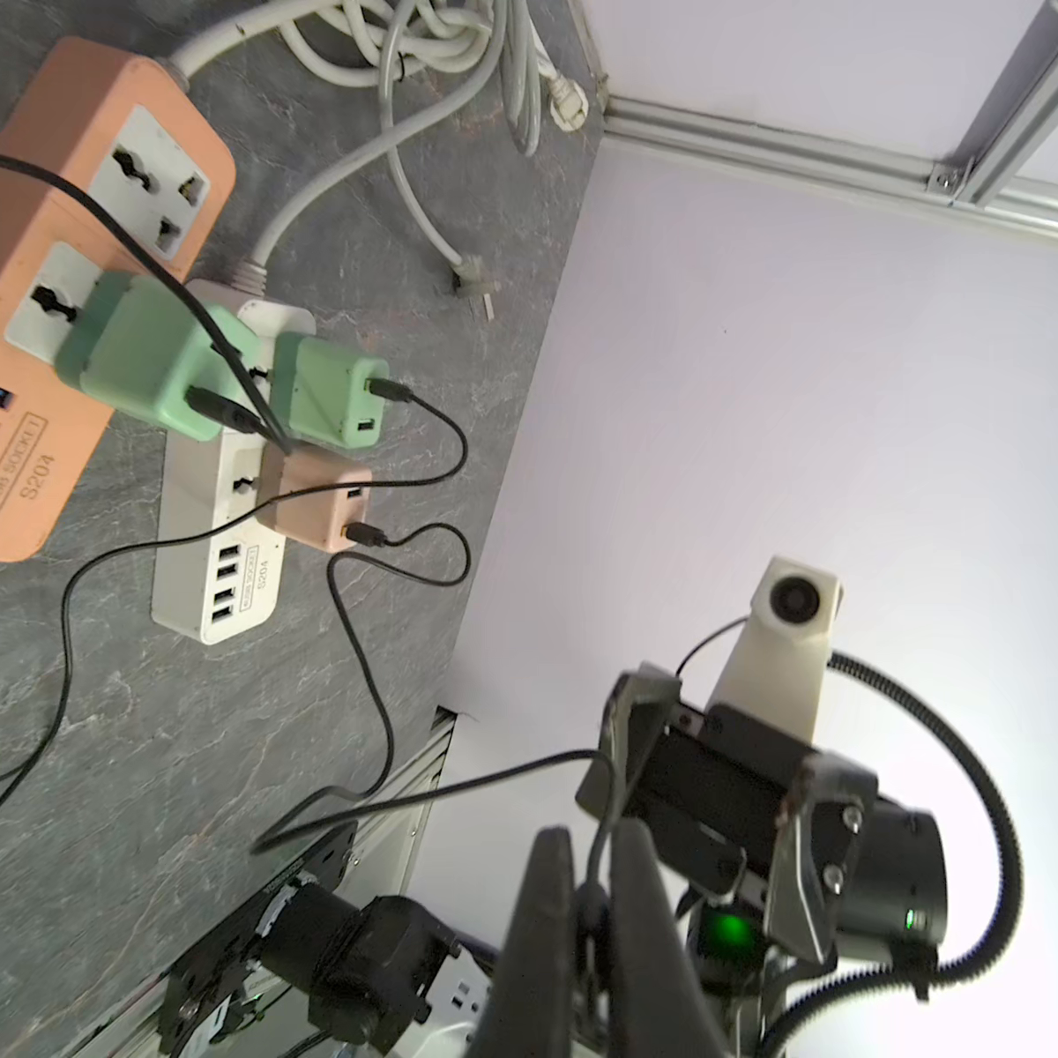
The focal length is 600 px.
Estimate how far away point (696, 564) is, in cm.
72.4
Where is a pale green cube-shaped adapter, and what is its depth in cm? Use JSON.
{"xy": [328, 409], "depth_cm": 27.3}
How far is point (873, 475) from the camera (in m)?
0.675
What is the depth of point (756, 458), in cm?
70.0
